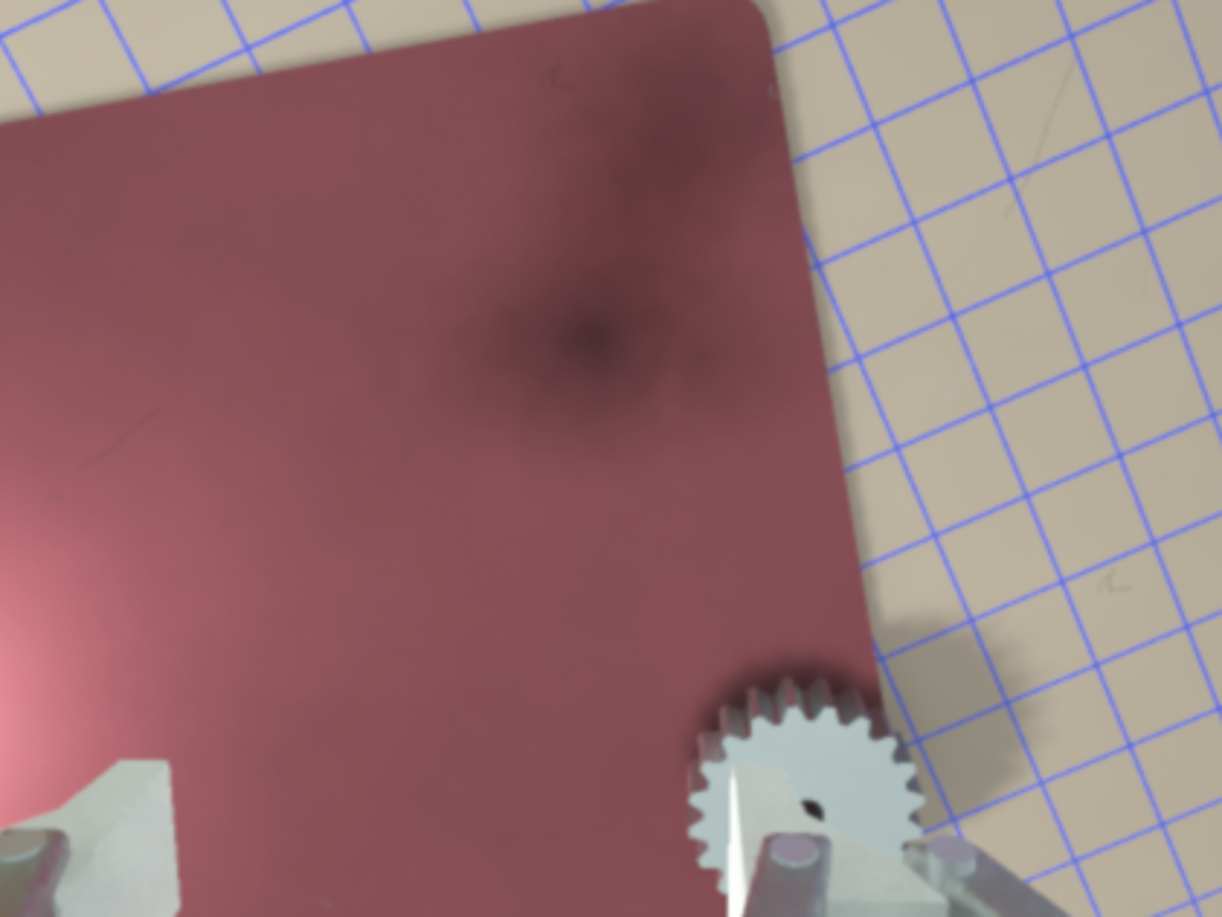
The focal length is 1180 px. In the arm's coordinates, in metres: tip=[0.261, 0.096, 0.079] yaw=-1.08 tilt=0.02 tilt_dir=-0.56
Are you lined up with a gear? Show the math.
Gear: pixel (817, 761)
Where the gripper would land: (552, 504)
Error right in the picture: about 0.056 m
Error up in the picture: about -0.052 m
Picture right, in the arm's axes = (cos(yaw), sin(yaw)) = (cos(-1.08), sin(-1.08)) = (0.471, -0.882)
Picture up, in the arm's axes = (-sin(yaw), cos(yaw)) = (0.882, 0.471)
Move = error right * picture right + error up * picture up = 0.056 * (0.471, -0.882) + (-0.052) * (0.882, 0.471) = (-0.019, -0.074) m
Goal = tip + move = (0.261, 0.096) + (-0.019, -0.074) = (0.242, 0.022) m
Length of the move = sqrt((-0.019)^2 + (-0.074)^2) = 0.076 m
Lined up (within 0.02 m)? 0.076 >= 0.02, so no
